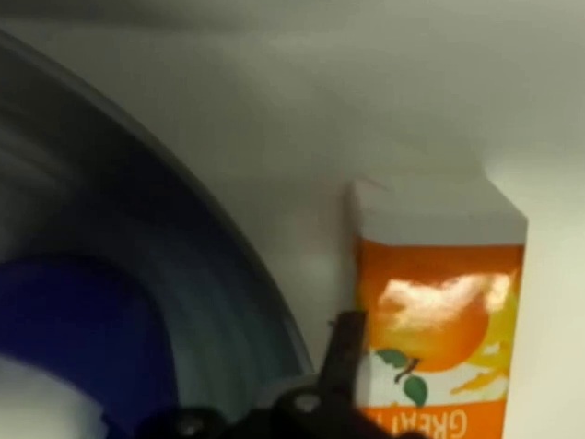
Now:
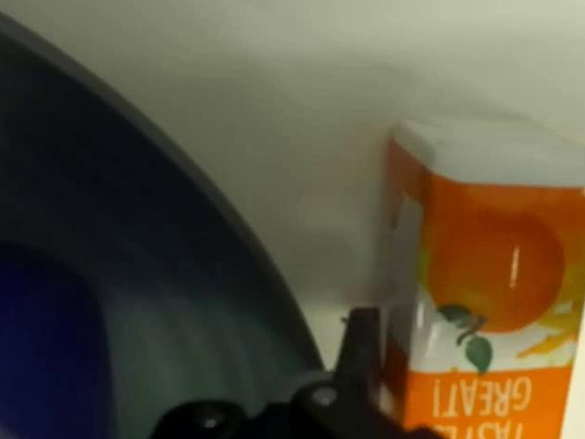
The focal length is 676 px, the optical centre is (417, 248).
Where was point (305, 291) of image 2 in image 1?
[311, 324]
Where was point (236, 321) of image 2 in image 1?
[247, 347]
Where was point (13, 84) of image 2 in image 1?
[85, 132]
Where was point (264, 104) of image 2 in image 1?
[294, 161]
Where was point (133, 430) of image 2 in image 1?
hidden
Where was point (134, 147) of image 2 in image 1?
[179, 196]
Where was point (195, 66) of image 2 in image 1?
[238, 124]
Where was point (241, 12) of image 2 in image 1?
[283, 83]
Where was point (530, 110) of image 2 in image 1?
[526, 187]
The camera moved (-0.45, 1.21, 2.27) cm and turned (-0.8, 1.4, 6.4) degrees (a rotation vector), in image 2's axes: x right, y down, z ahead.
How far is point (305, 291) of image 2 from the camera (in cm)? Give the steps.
Match in image 1: (311, 324)
Lens distortion: small
With the camera's turn undone = (311, 324) rotated by (0.8, -1.4, -6.4) degrees = (303, 327)
Shift in y = 327 - 291 = 36 px
Pixels from centre = 327 - 248 = 79 px
Depth = (focal length * move down - pixels from centre * move ahead) / shift = (676 * 1.21 - 79 * 2.27) / 36 = (817.96 - 179.33) / 36 = 638.63 / 36 = 17.7 cm
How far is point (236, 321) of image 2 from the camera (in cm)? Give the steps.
Match in image 1: (247, 347)
Lens distortion: small
With the camera's turn undone = (247, 347) rotated by (0.8, -1.4, -6.4) degrees = (241, 357)
Shift in y = 357 - 321 = 36 px
Pixels from centre = 357 - 248 = 109 px
Depth = (focal length * move down - pixels from centre * move ahead) / shift = (676 * 1.21 - 109 * 2.27) / 36 = (817.96 - 247.43) / 36 = 570.53 / 36 = 15.8 cm
